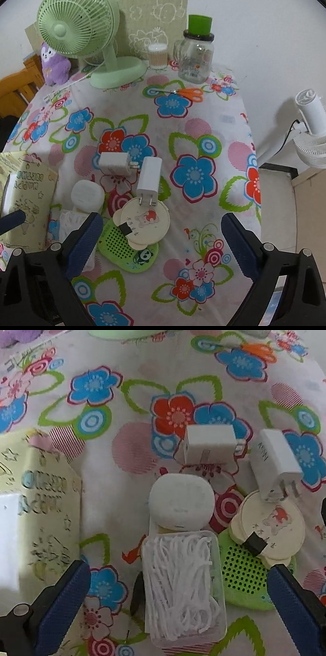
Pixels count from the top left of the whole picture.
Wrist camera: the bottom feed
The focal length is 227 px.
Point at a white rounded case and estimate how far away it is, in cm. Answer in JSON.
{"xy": [181, 502], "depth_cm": 17.7}
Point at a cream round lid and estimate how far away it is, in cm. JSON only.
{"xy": [269, 528], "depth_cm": 19.9}
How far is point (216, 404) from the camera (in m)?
0.26
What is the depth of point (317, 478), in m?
0.24
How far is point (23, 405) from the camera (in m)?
0.25
